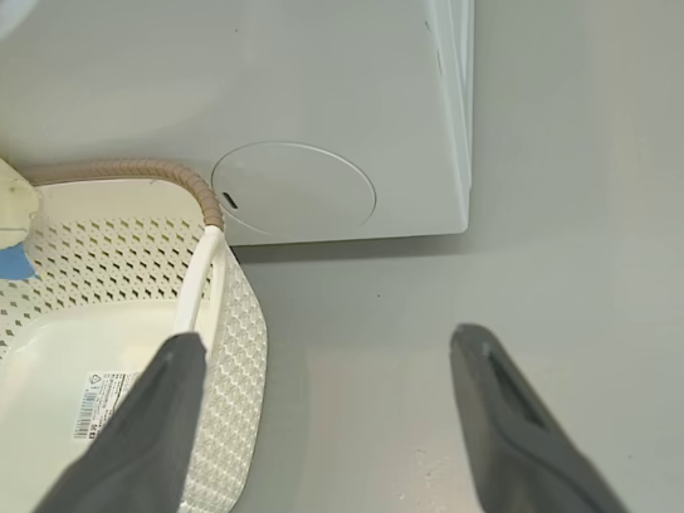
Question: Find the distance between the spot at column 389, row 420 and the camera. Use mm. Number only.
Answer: 401

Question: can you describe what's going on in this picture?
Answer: the camera looks down past two dark gripper fingers at a plain grey floor. a white appliance that looks like a washing machine stands at the top, and a white woven-style plastic basket with a light brown wrapped handle sits at the left. something pale with a bit of blue is partly in view at the left edge.

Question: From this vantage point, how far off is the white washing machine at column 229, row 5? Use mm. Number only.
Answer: 281

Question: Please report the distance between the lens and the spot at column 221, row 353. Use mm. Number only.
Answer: 340

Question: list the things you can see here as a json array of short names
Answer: ["white basket", "white washing machine", "gripper fingers", "grey floor", "label with barcode", "pale item with blue part"]

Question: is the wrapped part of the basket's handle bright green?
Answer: no, the wrapped part of the handle is light brown.

